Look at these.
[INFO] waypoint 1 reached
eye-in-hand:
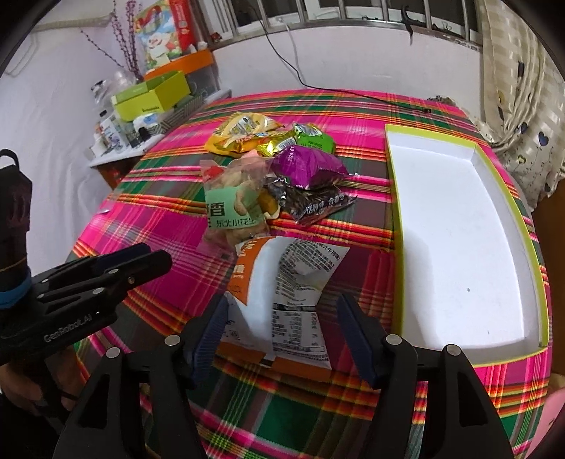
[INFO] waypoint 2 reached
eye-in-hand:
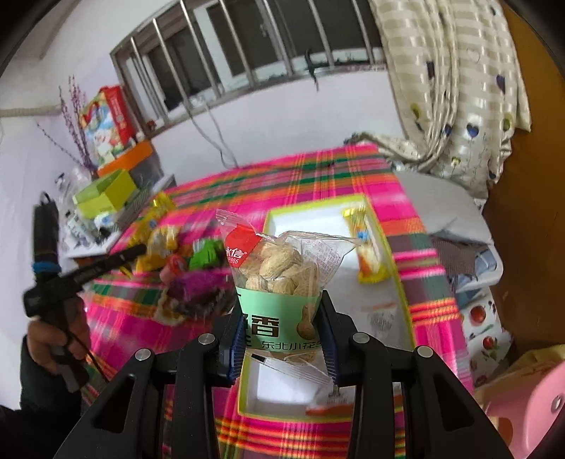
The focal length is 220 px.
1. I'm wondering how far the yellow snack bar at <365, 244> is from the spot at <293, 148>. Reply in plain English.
Going straight from the spot at <293, 148> to the yellow snack bar at <365, 244> covers 0.624 m.
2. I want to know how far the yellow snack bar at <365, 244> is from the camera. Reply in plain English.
The camera sees the yellow snack bar at <365, 244> at a depth of 0.246 m.
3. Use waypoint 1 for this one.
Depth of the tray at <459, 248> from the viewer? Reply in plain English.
The distance between the lens and the tray at <459, 248> is 0.152 m.
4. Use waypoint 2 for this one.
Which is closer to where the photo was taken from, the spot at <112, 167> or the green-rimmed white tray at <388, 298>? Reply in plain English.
When the spot at <112, 167> and the green-rimmed white tray at <388, 298> are compared by distance to the camera, the closer is the green-rimmed white tray at <388, 298>.
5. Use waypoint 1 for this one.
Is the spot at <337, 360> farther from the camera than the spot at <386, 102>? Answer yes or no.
No
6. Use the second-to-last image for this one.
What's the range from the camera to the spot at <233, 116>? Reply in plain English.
The range from the camera to the spot at <233, 116> is 0.297 m.
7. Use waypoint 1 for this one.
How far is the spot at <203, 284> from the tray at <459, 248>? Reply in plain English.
Straight-line distance, the spot at <203, 284> to the tray at <459, 248>: 0.243 m.
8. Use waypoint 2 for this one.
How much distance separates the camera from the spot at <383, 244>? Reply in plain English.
Seen from the camera, the spot at <383, 244> lies at a depth of 0.235 m.
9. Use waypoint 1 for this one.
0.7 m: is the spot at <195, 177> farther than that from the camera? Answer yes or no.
No
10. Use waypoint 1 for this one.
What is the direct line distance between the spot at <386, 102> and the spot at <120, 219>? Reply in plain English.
As the crow flies, the spot at <386, 102> to the spot at <120, 219> is 0.582 m.
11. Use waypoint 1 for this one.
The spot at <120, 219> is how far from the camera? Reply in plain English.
The spot at <120, 219> lies at roughly 0.296 m from the camera.
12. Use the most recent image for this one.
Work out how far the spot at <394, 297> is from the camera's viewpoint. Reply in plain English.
The depth of the spot at <394, 297> is 0.200 m.
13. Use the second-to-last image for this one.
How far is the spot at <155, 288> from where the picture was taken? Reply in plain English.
The z-distance from the camera to the spot at <155, 288> is 0.197 m.
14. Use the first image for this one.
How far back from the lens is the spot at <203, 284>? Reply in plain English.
Along the camera's viewing axis, the spot at <203, 284> is 0.190 m out.
